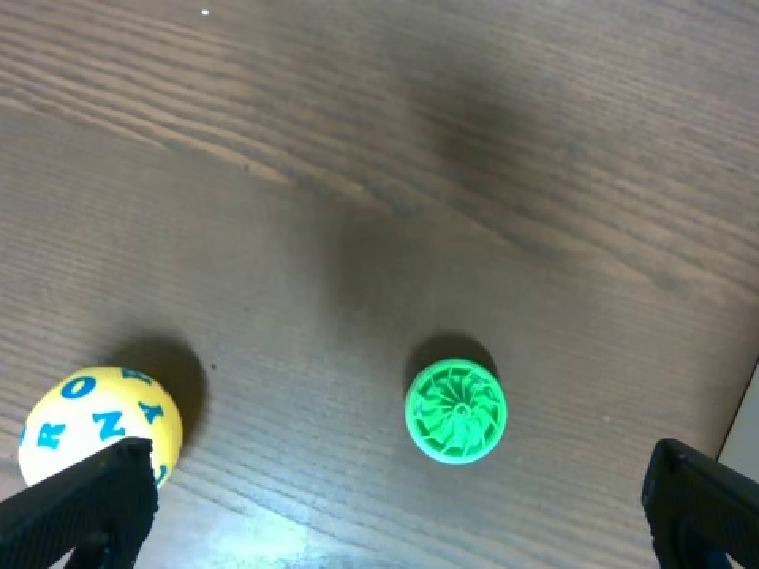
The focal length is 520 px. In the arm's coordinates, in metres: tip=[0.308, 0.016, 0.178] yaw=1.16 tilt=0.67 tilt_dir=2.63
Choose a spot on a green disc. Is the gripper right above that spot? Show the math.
Green disc: pixel (457, 410)
Going straight down, the gripper lands at: (362, 418)
Gap right in the image ≈ 0.046 m
Gap up in the image ≈ 0.006 m
Image right, in the arm's axes = (cos(yaw), sin(yaw)) = (cos(1.16), sin(1.16)) = (0.399, 0.917)
Image up, in the arm's axes = (-sin(yaw), cos(yaw)) = (-0.917, 0.399)
Move = gap right * image right + gap up * image up = 0.046 * (0.399, 0.917) + 0.006 * (-0.917, 0.399) = (0.013, 0.045) m
Goal = tip + move = (0.308, 0.016) + (0.013, 0.045) = (0.321, 0.061) m
Length of the move = sqrt(0.013^2 + 0.045^2) = 0.047 m
Lined up (within 0.02 m)? 0.047 >= 0.02, so no
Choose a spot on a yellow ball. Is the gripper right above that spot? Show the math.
Yellow ball: pixel (109, 403)
Going straight down, the gripper lands at: (362, 418)
Gap right in the image ≈ -0.109 m
Gap up in the image ≈ 0.008 m
Image right, in the arm's axes = (cos(yaw), sin(yaw)) = (cos(1.16), sin(1.16)) = (0.399, 0.917)
Image up, in the arm's axes = (-sin(yaw), cos(yaw)) = (-0.917, 0.399)
Move = gap right * image right + gap up * image up = -0.109 * (0.399, 0.917) + 0.008 * (-0.917, 0.399) = (-0.051, -0.097) m
Goal = tip + move = (0.308, 0.016) + (-0.051, -0.097) = (0.257, -0.081) m
Length of the move = sqrt((-0.051)^2 + (-0.097)^2) = 0.110 m
Lined up (within 0.02 m)? 0.110 >= 0.02, so no
